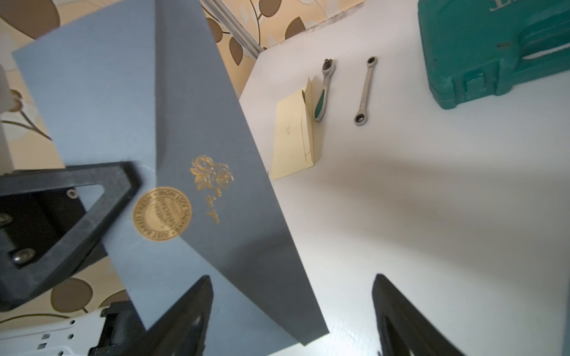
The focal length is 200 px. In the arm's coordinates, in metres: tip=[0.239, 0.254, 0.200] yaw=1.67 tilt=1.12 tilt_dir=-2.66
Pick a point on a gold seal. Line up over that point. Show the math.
Gold seal: at (161, 214)
Where the gripper would land: (395, 295)
Error right in the picture ≈ -0.052 m
Error up in the picture ≈ 0.031 m
Picture right, in the arm's axes = (cos(yaw), sin(yaw)) = (cos(1.67), sin(1.67)) = (-0.099, 0.995)
Picture up, in the arm's axes = (-sin(yaw), cos(yaw)) = (-0.995, -0.099)
Move = error right × picture right + error up × picture up = -0.052 × (-0.099, 0.995) + 0.031 × (-0.995, -0.099) = (-0.026, -0.055) m
New position = tip + move = (0.239, 0.254) + (-0.026, -0.055) = (0.213, 0.199) m
Distance to move = √((-0.026)² + (-0.055)²) = 0.061 m
Lined up already (within 0.02 m)? 0.061 ≥ 0.02, so no
